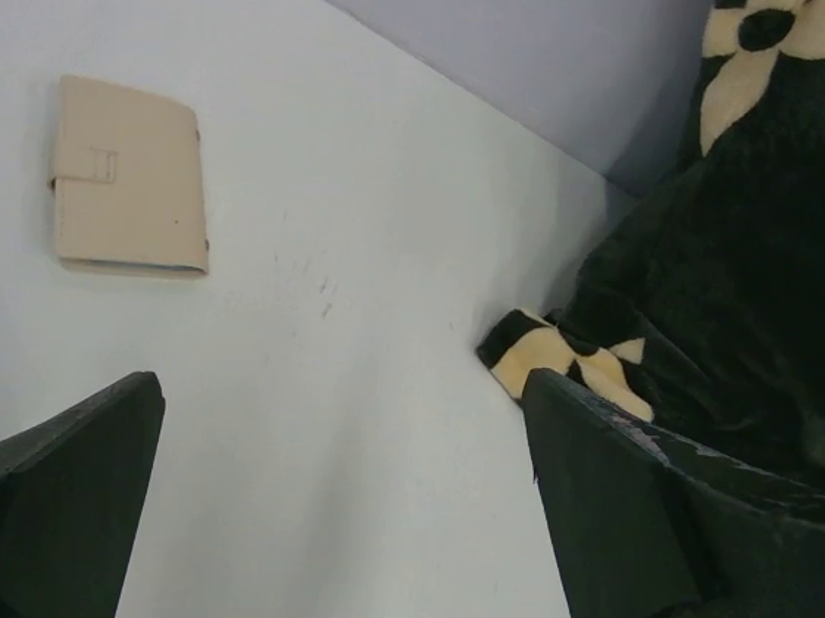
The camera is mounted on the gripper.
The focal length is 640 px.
1. right of the claw: the card holder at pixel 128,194?
Nope.
2. Along the direction of approach, how far does the card holder lie ahead of the tips?
6.8 inches.
3. For alignment with the pillow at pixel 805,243, is a left correction of the hand required?
Nope.
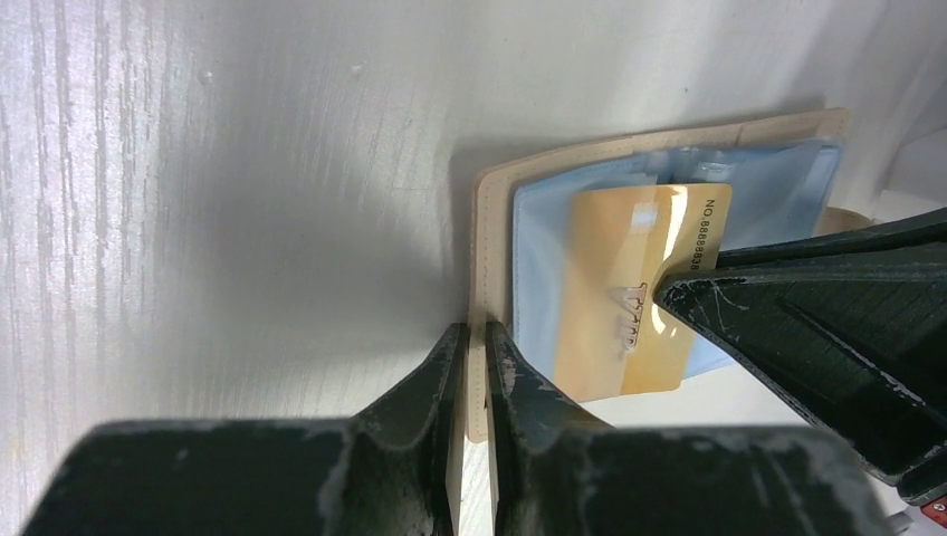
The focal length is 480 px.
4. right of the claw: the thin yellowish plastic credit card at pixel 625,279?
Yep.
5. Along the direction of approach, how far does the thin yellowish plastic credit card at pixel 625,279 lie ahead of the tips?
0.7 inches.
